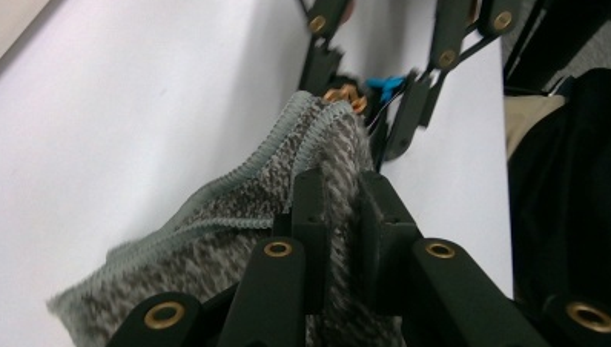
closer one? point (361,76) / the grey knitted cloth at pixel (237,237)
the grey knitted cloth at pixel (237,237)
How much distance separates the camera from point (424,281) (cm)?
6.5 cm
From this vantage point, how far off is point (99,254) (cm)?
17.4 cm
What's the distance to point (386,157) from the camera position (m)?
0.148 m
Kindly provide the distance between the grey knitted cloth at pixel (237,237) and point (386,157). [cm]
7.2 cm
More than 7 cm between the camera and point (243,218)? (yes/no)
yes
